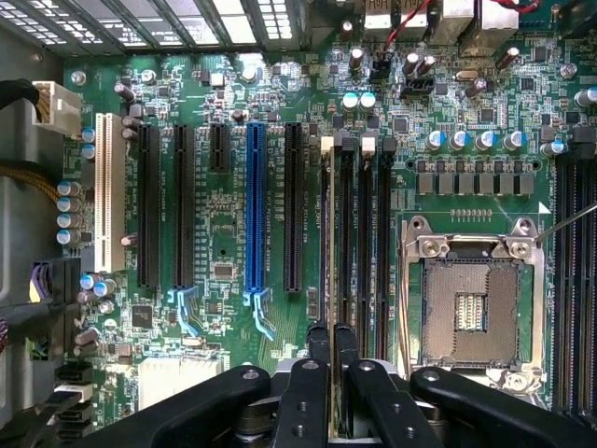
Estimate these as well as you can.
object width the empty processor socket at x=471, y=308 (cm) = 5
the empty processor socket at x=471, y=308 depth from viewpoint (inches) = 8
